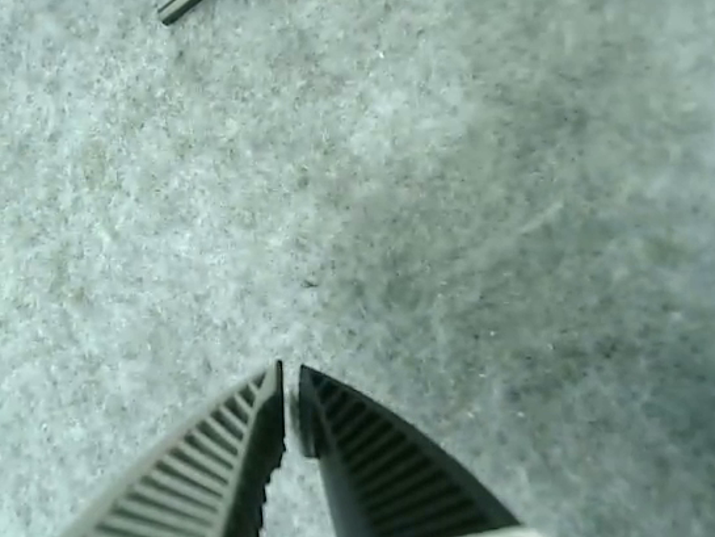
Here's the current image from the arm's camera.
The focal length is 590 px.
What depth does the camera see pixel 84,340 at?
7.5 inches
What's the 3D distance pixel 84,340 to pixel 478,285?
5.0 inches
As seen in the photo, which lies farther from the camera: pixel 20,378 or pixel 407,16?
Pixel 20,378
